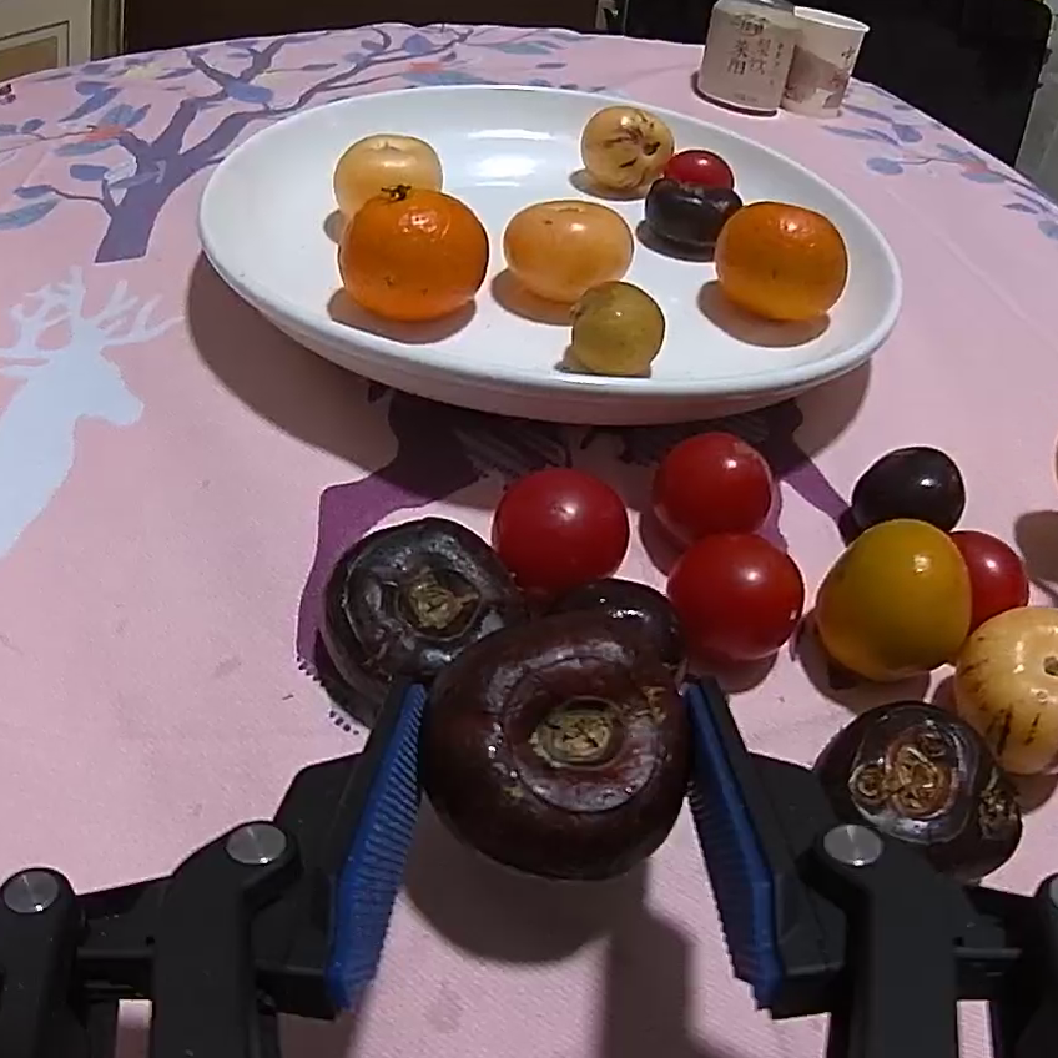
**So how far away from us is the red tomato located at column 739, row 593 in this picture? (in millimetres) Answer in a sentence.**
From the viewpoint of this photo, the red tomato located at column 739, row 593 is 157 mm away.

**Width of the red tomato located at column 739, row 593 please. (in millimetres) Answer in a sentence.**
A gripper closing on the red tomato located at column 739, row 593 needs an opening of about 28 mm.

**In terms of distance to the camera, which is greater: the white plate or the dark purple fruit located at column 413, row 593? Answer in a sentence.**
Of the white plate and the dark purple fruit located at column 413, row 593, the one farther from the camera is the white plate.

